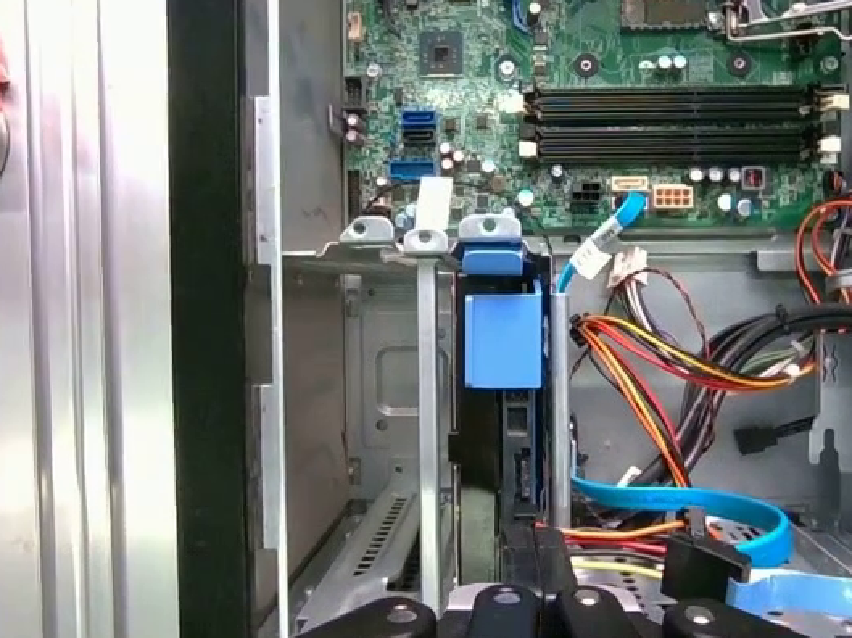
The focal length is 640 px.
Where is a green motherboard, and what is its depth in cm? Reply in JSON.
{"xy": [579, 41], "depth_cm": 31.5}
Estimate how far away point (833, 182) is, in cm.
30.1
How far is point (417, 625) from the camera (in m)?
0.102
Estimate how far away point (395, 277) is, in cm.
33.1
